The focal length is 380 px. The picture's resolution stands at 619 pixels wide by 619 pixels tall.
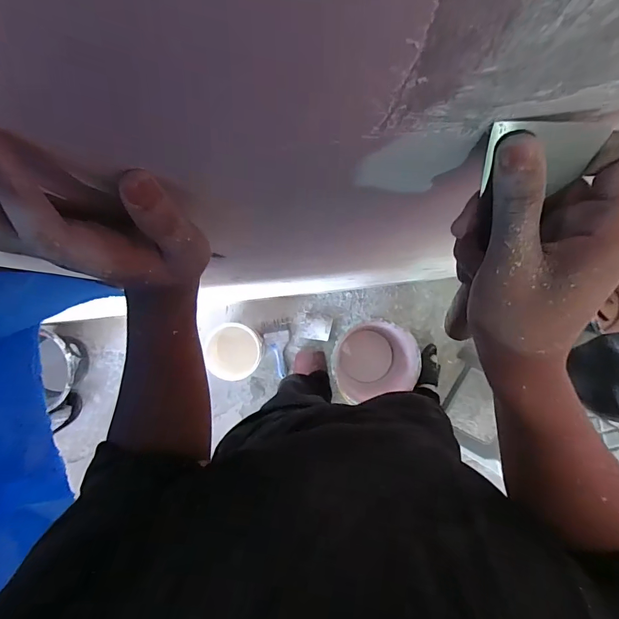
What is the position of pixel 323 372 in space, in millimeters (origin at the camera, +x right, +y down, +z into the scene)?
(50, 223, 1352)

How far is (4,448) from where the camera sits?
53.5cm

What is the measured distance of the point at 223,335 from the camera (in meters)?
1.396

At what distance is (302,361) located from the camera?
1.398 m

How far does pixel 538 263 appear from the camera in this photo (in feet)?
0.610

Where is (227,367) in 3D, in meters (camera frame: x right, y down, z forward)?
(-0.289, 0.205, 1.347)

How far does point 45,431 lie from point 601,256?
2.381ft

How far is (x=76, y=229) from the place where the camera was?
0.566 ft

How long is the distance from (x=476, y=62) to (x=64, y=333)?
4.823 feet

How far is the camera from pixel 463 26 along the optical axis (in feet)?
0.358

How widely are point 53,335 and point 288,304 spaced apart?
2.444 feet

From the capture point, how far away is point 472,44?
0.386 feet

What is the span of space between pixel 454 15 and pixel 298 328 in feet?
4.308

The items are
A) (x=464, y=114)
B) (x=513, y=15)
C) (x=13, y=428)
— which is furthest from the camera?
(x=13, y=428)

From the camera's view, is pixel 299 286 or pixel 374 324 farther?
pixel 299 286

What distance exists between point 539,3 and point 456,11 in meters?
0.023

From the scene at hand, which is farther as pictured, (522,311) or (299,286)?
(299,286)

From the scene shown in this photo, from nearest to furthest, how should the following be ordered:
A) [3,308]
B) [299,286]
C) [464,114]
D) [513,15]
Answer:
[513,15], [464,114], [3,308], [299,286]

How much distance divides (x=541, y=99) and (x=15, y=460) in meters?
0.717

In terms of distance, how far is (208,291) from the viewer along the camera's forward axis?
4.313 feet

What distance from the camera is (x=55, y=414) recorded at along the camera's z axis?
1.270m

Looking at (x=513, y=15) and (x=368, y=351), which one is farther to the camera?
(x=368, y=351)

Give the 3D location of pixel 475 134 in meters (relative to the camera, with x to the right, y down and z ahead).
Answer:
(0.080, -0.084, 0.184)
